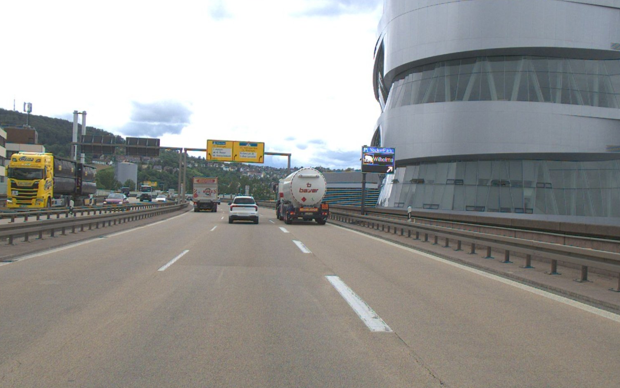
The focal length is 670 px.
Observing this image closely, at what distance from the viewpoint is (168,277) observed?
1272 centimetres

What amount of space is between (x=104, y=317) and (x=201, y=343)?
6.75 ft

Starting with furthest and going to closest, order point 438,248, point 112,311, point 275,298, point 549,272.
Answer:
point 438,248 > point 549,272 > point 275,298 > point 112,311

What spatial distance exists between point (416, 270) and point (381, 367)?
874 centimetres

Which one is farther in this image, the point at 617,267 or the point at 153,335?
the point at 617,267

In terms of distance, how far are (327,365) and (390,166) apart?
119 feet

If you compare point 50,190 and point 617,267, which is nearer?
point 617,267

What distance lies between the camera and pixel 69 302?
9593mm

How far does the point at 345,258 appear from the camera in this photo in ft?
58.0

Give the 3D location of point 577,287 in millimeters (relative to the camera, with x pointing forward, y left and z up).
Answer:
(11717, -4625, -1541)

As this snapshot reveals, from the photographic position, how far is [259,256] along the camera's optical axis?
18.0m

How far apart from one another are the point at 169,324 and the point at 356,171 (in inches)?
1360

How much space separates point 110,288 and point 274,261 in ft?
19.3

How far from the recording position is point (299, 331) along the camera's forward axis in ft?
25.6

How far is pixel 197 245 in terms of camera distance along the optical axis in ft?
70.2

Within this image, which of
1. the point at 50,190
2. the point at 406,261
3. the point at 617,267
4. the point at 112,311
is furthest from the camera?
the point at 50,190

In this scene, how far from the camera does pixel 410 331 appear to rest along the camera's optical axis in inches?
312

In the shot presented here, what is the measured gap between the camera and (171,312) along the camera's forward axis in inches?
353

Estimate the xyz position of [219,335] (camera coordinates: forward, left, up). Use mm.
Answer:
(7480, 1021, -1518)

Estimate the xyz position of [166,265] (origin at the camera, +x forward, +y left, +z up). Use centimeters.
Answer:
(1497, 324, -155)

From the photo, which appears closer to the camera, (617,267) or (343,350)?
(343,350)

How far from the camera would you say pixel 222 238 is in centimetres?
2510

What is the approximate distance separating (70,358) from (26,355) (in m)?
0.46
